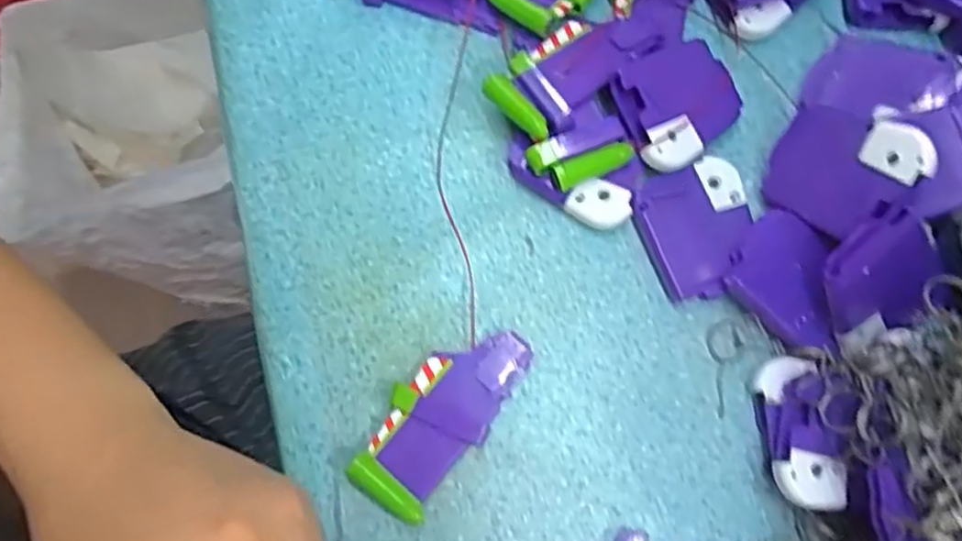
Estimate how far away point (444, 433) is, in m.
0.294
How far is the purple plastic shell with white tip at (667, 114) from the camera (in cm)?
32.6
